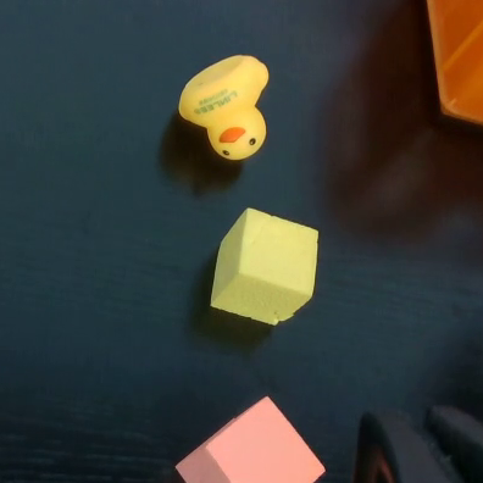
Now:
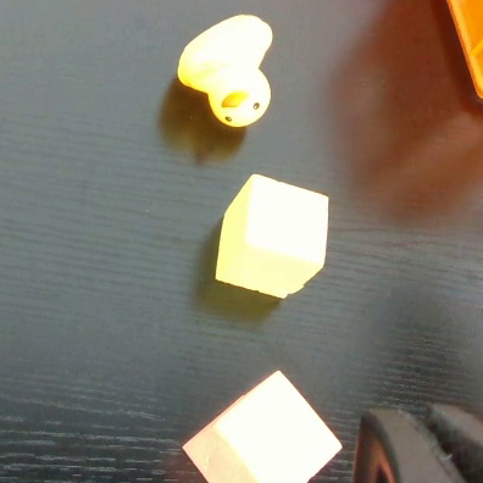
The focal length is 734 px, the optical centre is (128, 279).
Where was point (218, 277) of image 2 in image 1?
[214, 304]
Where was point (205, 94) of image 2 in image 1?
[204, 129]
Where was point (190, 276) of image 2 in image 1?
[187, 303]
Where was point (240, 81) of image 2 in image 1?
[238, 117]
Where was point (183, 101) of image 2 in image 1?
[183, 135]
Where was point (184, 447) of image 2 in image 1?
[177, 467]
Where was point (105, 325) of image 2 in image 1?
[104, 349]
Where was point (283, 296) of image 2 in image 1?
[274, 324]
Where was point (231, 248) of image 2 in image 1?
[225, 277]
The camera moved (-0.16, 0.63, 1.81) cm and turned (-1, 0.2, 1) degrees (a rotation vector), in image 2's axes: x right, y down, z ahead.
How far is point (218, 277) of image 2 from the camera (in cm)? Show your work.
Match in image 1: (214, 304)
Lens distortion: small
With the camera's turn undone = (214, 304) rotated by (1, -0.2, -1) degrees = (212, 290)
Parallax in y = 290 - 277 = 13 px
Pixels from centre = 290 - 279 = 11 px
Depth = (focal length * move down - pixels from centre * move ahead) / parallax = (734 * 0.63 - 11 * 1.81) / 13 = (462.42 - 19.91) / 13 = 442.51 / 13 = 34.0 cm
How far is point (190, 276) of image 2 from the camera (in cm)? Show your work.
Match in image 1: (187, 303)
Lens distortion: small
With the camera's turn undone = (187, 303) rotated by (1, -0.2, -1) degrees = (185, 289)
Parallax in y = 289 - 276 = 13 px
Pixels from centre = 289 - 279 = 10 px
Depth = (focal length * move down - pixels from centre * move ahead) / parallax = (734 * 0.63 - 10 * 1.81) / 13 = (462.42 - 18.1) / 13 = 444.32 / 13 = 34.2 cm
